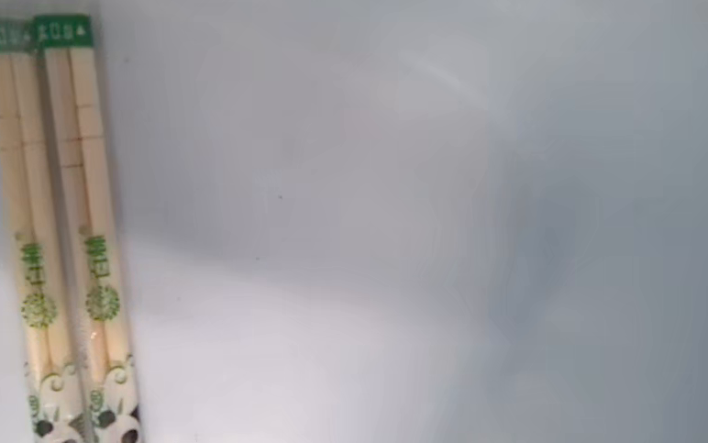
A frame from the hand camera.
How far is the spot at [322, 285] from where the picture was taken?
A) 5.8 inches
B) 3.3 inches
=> A
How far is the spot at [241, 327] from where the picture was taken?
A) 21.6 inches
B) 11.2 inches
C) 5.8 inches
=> C
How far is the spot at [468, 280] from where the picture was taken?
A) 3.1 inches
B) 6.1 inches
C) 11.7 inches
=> B
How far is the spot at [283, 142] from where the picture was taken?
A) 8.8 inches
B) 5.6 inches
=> B
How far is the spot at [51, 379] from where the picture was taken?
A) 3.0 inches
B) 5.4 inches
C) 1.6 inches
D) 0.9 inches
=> B
